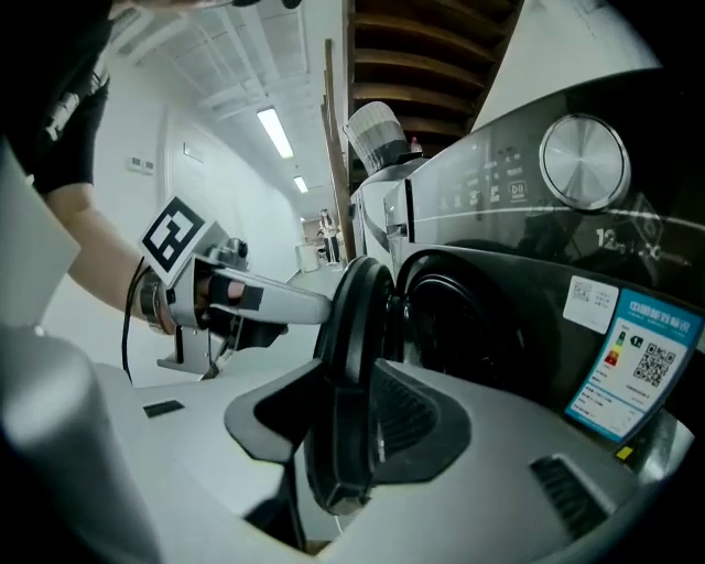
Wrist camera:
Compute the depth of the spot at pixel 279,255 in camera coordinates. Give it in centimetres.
Approx. 297.4 centimetres
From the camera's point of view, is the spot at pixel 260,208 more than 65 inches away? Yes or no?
Yes
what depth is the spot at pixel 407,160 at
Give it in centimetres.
Approx. 73.7 centimetres
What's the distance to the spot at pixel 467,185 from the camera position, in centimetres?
Approx. 15.4 centimetres
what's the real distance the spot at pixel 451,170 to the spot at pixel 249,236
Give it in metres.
Approx. 2.338 metres
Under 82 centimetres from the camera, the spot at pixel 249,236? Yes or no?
No
